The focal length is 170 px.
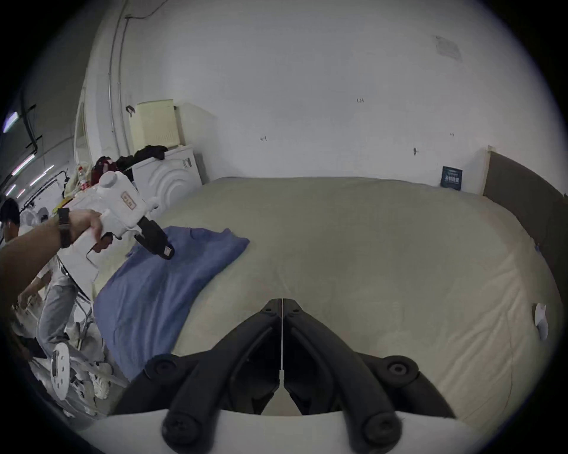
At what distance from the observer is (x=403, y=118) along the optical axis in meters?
0.66

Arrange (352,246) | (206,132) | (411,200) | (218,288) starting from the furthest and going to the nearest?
(206,132), (411,200), (352,246), (218,288)

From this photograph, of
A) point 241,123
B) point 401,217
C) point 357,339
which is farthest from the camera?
point 241,123

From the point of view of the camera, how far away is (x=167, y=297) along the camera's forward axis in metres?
0.32

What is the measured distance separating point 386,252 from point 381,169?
74.5cm

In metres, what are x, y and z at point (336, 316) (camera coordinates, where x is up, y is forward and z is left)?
(-0.153, 0.254, -0.091)

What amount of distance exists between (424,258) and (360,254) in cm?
17.3

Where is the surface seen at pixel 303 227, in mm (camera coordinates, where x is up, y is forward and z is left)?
(0, 502, -58)

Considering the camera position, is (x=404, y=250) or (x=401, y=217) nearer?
(x=404, y=250)

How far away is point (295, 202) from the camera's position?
2.178 ft

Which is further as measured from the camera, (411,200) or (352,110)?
(352,110)

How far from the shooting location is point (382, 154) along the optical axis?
0.83 metres

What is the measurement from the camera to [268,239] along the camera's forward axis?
47.0 centimetres

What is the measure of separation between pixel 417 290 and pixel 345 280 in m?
0.16

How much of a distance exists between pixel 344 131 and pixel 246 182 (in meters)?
0.69

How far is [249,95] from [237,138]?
339 mm

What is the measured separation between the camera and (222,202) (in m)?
0.77

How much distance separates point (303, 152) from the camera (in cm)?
100.6

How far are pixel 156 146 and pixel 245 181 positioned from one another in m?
0.73

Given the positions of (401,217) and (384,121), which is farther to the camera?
(384,121)

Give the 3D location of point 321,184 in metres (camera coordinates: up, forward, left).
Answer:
(0.224, 0.839, -0.192)

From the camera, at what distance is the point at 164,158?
0.91 m

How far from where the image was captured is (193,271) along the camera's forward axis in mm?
373
